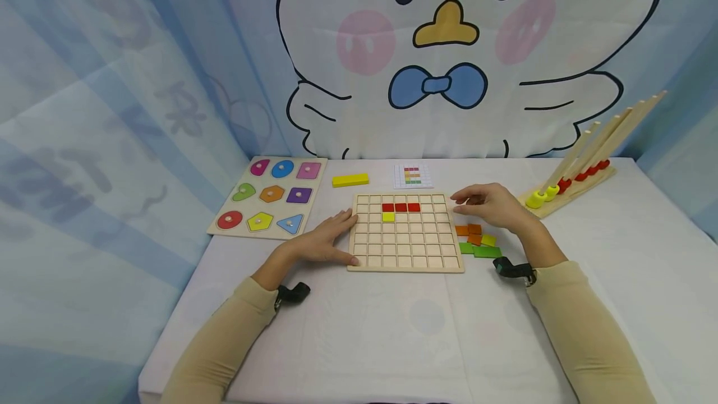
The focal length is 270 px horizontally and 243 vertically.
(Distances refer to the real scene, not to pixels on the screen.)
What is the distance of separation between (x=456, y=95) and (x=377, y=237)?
0.392 m

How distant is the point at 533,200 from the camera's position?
57.5cm

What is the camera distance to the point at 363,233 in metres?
0.591

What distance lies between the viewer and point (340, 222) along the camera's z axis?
0.585 metres

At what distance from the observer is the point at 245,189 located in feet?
2.277

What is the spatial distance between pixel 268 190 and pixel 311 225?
17.3 centimetres

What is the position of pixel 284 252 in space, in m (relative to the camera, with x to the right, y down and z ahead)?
(-0.125, 0.093, 0.471)

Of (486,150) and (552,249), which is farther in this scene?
(486,150)

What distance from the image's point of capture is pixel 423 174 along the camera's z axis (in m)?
0.700

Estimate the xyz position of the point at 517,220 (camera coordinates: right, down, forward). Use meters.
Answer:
(0.266, 0.029, 0.448)

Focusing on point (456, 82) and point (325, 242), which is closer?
point (325, 242)

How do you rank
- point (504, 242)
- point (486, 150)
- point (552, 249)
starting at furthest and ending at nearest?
point (486, 150) → point (504, 242) → point (552, 249)

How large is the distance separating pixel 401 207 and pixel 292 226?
25.2 centimetres

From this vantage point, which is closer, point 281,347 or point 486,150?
point 281,347

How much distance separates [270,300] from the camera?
44.7 cm

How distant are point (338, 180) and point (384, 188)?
12.2 cm

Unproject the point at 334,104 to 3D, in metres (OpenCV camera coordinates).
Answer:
(-0.051, -0.257, 0.634)

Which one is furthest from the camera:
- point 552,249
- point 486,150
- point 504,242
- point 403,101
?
point 486,150

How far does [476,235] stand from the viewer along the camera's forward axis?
1.848 feet

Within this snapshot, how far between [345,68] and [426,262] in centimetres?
46.0

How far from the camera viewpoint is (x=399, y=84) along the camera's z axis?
1.916ft

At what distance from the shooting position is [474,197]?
0.573 meters

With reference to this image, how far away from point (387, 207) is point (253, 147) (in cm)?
43.2
